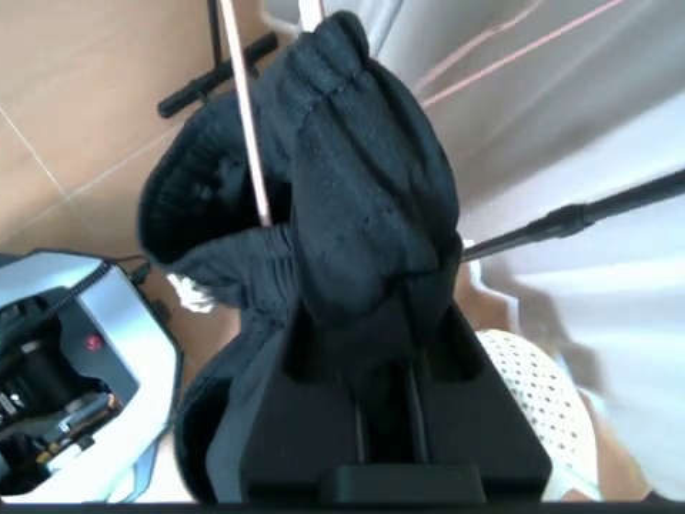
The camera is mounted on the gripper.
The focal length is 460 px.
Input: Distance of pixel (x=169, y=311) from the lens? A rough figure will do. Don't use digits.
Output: One hundred sixteen centimetres.
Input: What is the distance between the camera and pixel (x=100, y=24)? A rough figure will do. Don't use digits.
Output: One hundred twenty-seven centimetres.
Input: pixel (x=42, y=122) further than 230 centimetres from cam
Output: No.
